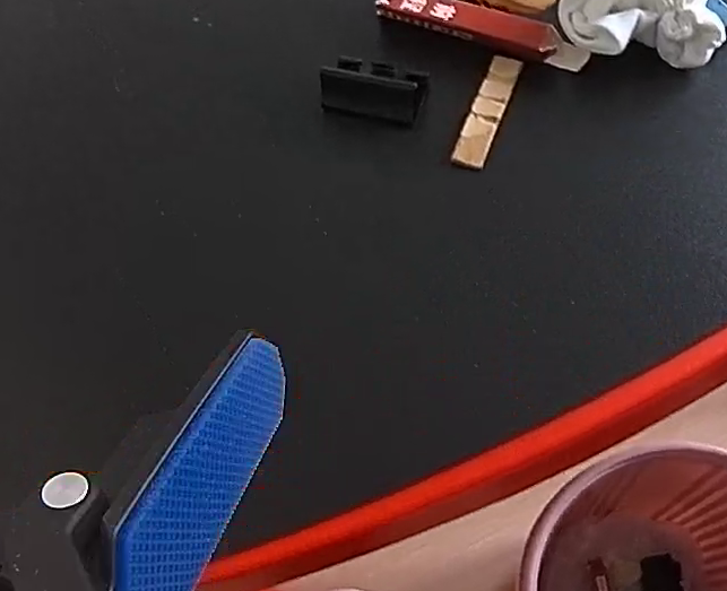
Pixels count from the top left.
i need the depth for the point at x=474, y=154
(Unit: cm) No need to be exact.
roughly 25 cm
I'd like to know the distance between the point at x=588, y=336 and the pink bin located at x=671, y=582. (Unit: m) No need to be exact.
roughly 0.47 m
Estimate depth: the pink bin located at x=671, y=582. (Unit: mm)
roughly 561 mm
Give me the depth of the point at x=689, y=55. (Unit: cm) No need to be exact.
roughly 26 cm
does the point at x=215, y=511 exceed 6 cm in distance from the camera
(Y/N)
Y
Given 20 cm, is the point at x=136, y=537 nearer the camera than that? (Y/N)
Y
